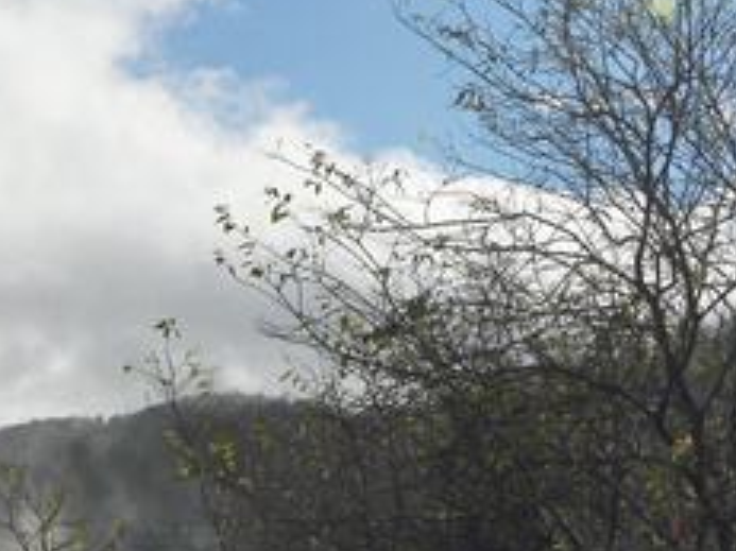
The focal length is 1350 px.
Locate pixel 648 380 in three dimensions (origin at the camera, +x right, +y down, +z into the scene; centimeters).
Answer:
(198, 74, 965)

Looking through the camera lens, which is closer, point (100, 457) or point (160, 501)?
point (160, 501)

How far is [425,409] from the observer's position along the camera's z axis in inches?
362

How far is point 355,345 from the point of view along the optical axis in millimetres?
9275

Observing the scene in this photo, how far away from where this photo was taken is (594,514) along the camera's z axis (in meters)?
9.15

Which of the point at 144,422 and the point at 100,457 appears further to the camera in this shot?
the point at 100,457

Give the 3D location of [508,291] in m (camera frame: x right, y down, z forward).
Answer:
(0.97, 0.11, 9.45)

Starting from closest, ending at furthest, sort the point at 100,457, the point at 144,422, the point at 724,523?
the point at 724,523 → the point at 144,422 → the point at 100,457

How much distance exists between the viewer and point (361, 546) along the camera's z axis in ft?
32.7

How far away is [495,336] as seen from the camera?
930 centimetres

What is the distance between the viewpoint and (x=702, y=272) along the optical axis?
982 centimetres

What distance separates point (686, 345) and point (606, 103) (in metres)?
1.86

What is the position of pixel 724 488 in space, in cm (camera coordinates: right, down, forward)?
(235, 140, 906)

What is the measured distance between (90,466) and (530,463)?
51.6 ft

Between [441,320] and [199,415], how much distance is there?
9.31ft

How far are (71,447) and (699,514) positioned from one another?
17.4 meters

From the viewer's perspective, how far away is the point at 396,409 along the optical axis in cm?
932

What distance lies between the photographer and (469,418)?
895 centimetres

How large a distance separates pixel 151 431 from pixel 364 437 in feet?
15.2

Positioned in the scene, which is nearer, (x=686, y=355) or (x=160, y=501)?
(x=686, y=355)

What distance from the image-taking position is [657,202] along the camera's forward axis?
9919 mm

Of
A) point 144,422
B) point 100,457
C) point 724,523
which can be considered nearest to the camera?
point 724,523

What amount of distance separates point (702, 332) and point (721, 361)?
247 mm
